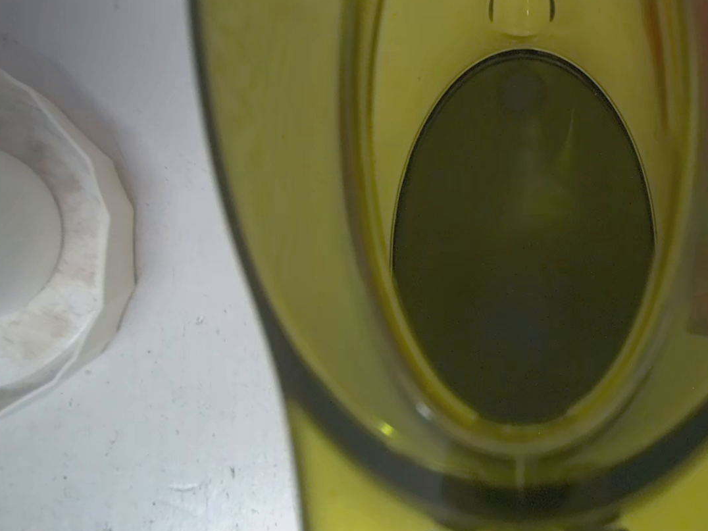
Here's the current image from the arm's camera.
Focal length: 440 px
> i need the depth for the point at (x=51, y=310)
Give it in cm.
22.4 cm
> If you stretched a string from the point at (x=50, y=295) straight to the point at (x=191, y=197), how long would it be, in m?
0.060 m
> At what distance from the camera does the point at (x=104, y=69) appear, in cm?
23.8 cm
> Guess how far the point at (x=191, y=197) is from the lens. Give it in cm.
23.1 cm
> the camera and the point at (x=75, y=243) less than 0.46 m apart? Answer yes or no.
Yes
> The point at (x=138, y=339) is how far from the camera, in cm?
23.4 cm
